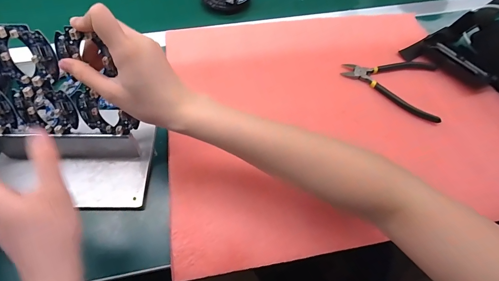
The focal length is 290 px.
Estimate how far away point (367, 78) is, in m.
0.453
